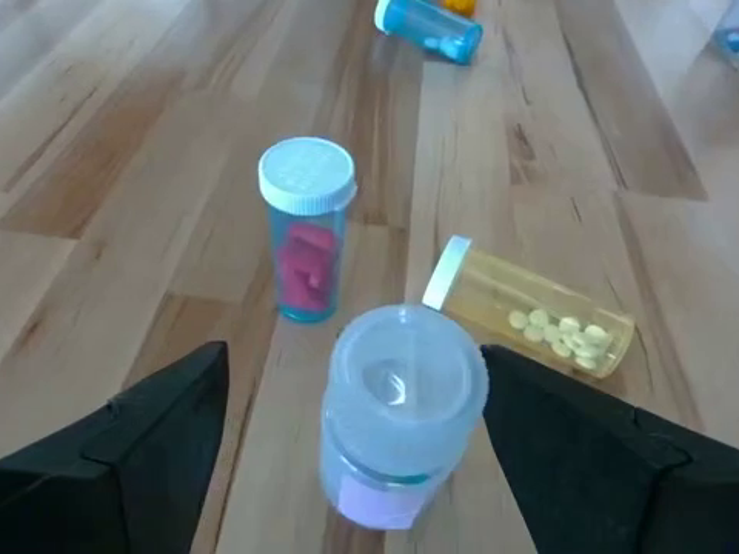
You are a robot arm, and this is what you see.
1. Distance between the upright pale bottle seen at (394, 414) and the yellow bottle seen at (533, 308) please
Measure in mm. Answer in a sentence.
A string stretched from the upright pale bottle seen at (394, 414) to the yellow bottle seen at (533, 308) would measure 97 millimeters.
